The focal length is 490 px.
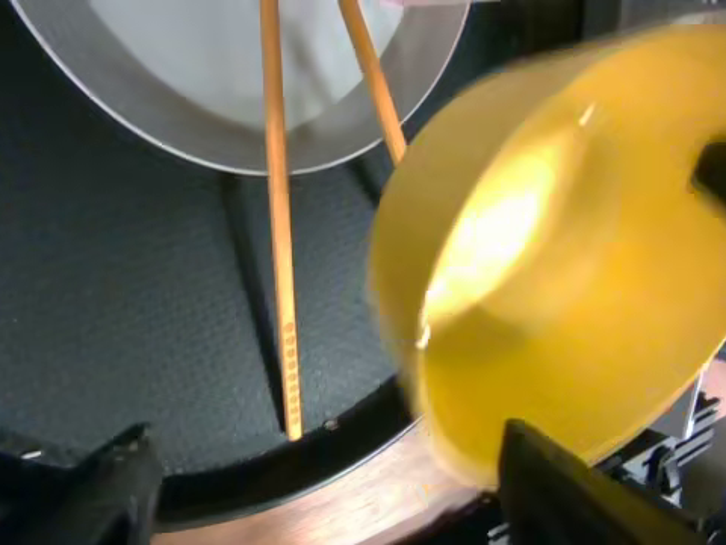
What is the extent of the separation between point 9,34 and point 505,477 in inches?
7.63

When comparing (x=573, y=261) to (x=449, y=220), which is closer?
(x=449, y=220)

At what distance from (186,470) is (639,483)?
0.361m

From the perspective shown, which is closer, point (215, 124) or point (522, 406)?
point (522, 406)

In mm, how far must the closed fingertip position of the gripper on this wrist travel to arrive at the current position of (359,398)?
186

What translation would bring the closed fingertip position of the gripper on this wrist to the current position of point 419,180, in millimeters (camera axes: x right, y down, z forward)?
(20, -56, 23)

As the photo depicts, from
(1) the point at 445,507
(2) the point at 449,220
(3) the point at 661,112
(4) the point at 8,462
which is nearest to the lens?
(2) the point at 449,220

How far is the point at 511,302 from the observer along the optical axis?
0.175m

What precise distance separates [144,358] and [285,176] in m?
0.099

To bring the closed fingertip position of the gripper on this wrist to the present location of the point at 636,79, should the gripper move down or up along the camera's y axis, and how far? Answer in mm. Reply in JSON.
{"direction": "up", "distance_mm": 84}

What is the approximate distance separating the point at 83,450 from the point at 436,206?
186mm

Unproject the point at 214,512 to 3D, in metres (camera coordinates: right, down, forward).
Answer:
(-0.069, 0.111, 0.222)

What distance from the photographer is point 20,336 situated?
0.177 m

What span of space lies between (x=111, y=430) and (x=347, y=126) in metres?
0.168

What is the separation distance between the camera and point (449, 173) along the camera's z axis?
4.29 inches

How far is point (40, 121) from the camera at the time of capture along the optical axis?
0.163 m

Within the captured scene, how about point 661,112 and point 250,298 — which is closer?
point 661,112

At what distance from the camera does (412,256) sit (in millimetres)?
110

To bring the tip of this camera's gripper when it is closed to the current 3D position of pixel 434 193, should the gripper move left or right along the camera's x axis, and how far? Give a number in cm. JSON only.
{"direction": "right", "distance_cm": 2.3}

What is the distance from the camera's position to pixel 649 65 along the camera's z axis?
0.124m

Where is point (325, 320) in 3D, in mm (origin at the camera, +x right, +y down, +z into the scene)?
(-19, 24, 251)

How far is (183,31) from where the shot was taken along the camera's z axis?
0.178m

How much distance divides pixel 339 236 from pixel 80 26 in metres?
0.135

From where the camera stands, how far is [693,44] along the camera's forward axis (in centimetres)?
11.5

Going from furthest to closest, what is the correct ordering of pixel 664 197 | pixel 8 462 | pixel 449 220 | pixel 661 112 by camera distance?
pixel 8 462 > pixel 664 197 > pixel 661 112 > pixel 449 220

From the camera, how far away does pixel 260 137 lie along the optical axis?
20.2 centimetres

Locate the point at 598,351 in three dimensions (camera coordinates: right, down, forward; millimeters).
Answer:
(81, 27, 173)
